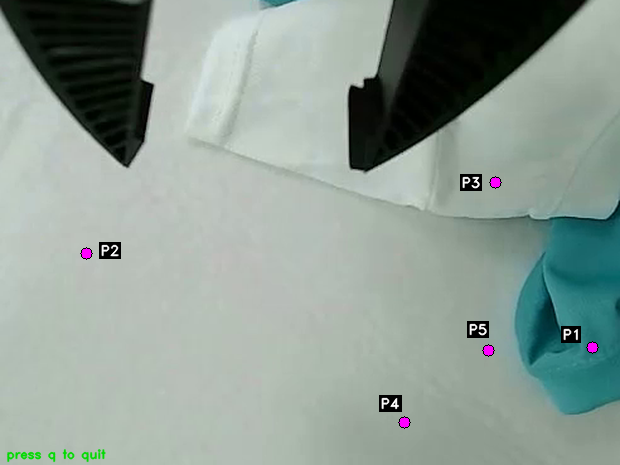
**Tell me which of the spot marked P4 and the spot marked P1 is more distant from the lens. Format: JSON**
{"estimate": "spot marked P4"}

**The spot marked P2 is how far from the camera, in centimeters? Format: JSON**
{"estimate_cm": 23.7}

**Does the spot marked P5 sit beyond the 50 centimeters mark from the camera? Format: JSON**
{"estimate": false}

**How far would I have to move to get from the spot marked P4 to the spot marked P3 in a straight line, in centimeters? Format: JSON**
{"estimate_cm": 10.6}

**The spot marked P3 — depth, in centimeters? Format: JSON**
{"estimate_cm": 22.0}

